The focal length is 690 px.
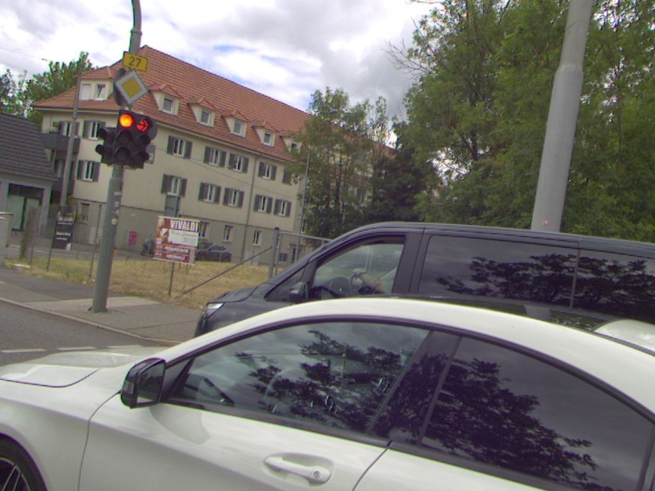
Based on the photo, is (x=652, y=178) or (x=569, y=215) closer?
(x=569, y=215)

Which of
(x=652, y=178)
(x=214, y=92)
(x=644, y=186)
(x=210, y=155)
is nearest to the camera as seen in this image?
(x=652, y=178)

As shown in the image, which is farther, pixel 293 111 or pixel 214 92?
pixel 293 111

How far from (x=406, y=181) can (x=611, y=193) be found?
3415cm

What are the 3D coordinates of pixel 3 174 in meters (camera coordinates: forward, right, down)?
(42.87, -19.19, -4.04)

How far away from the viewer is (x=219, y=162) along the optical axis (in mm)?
57575

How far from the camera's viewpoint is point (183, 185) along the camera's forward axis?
5460cm

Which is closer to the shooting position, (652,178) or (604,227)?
(604,227)

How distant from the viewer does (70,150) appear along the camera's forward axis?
151ft

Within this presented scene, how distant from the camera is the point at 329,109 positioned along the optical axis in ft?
144

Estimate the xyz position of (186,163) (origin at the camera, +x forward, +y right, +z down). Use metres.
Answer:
(54.61, -10.77, -6.06)

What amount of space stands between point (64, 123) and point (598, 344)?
5607 centimetres

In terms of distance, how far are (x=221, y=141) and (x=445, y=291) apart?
182ft

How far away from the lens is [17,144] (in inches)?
1794

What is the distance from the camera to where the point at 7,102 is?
53.0 metres

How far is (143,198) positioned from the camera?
2035 inches

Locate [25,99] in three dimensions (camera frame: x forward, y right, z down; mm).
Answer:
(63274, -26377, -12345)

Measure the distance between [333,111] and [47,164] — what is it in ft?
61.8

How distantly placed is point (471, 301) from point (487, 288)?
89mm

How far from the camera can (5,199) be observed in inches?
1708

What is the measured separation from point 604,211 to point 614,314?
944 centimetres

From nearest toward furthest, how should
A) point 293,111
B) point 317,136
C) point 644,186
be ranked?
point 644,186
point 317,136
point 293,111

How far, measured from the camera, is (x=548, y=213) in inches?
367
